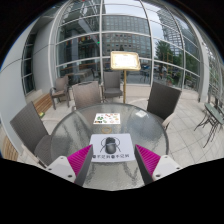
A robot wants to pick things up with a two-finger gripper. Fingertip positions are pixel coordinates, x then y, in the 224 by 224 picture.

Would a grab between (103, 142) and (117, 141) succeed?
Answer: Yes

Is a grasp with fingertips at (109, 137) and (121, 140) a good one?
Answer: No

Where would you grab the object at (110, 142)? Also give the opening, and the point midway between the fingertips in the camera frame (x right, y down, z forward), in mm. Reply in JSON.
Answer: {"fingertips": [[104, 145], [117, 145]], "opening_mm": 77, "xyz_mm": [-10, 203, 498]}

